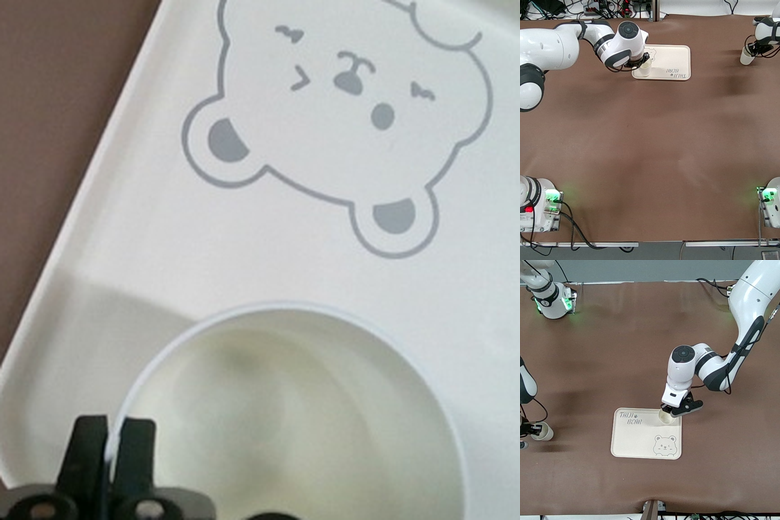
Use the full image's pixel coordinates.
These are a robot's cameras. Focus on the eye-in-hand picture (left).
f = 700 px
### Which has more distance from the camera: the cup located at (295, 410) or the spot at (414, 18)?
spot at (414, 18)

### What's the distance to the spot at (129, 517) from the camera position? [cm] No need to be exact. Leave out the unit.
12

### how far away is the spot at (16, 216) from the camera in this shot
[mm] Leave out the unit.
218

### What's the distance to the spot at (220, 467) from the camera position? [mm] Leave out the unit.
218

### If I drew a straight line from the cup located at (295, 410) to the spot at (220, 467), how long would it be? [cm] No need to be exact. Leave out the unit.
3

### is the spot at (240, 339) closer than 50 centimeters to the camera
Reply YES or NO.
YES.

